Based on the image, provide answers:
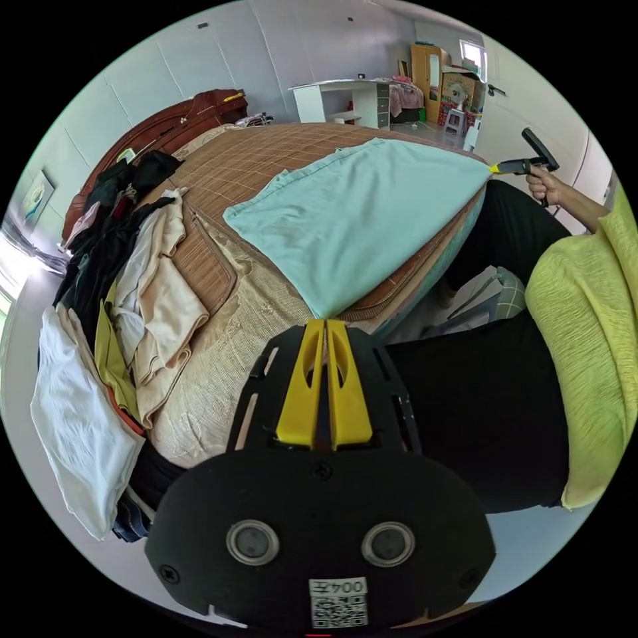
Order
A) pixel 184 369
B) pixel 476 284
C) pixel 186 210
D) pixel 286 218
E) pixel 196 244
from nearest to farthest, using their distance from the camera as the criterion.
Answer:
1. pixel 184 369
2. pixel 286 218
3. pixel 196 244
4. pixel 186 210
5. pixel 476 284

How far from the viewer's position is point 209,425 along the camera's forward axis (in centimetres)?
24.9

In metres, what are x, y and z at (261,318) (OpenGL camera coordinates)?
(-0.094, 0.012, -0.287)

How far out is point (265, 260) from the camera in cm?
37.3

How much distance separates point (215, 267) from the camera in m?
0.407

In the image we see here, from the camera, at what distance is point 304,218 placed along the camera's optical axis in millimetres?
380

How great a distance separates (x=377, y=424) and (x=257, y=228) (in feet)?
1.476

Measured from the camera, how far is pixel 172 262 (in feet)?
1.487

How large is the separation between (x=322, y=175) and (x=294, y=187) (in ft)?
0.344

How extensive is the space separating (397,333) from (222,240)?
1.001 metres

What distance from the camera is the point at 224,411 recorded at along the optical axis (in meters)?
0.253

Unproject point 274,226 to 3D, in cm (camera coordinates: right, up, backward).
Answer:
(-10.5, 22.1, -37.7)

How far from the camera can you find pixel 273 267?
353 millimetres

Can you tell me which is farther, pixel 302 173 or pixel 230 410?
pixel 302 173

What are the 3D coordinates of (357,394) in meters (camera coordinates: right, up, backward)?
(0.015, -0.029, -0.075)

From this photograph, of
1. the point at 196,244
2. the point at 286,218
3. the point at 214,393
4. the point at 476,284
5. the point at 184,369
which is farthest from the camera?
the point at 476,284

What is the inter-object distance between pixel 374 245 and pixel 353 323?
0.145 meters

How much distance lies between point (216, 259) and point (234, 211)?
15.4cm

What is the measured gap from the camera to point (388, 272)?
286mm

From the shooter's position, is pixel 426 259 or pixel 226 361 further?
pixel 426 259

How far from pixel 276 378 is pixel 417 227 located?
0.377 metres

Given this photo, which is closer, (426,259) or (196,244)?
(426,259)

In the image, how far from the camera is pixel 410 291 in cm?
31.0
